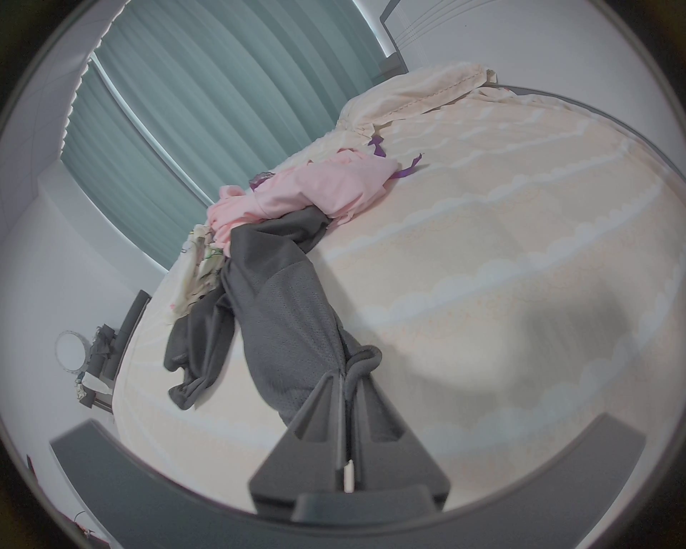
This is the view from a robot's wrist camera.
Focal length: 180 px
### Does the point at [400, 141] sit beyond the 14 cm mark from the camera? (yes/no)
yes

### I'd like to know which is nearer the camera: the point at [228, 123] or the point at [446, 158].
point at [446, 158]

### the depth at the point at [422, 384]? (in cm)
8.3

